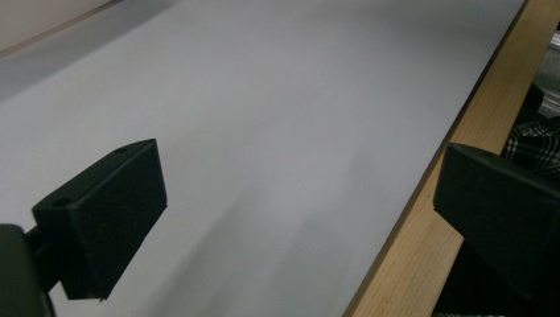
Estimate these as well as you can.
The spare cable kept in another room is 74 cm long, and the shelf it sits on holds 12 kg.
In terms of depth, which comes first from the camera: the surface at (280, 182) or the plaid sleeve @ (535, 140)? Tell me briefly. Looks like the surface at (280, 182).
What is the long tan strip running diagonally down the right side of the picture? It is a wooden edge alongside the pale surface.
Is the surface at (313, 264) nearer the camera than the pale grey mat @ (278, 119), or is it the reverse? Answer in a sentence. The surface at (313, 264) is closest.
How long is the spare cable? 74 cm
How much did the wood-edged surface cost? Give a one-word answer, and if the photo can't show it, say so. Unknown
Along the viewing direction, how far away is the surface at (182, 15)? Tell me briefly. Somewhere near 21.1cm.
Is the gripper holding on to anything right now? No, there is nothing between its fingers.
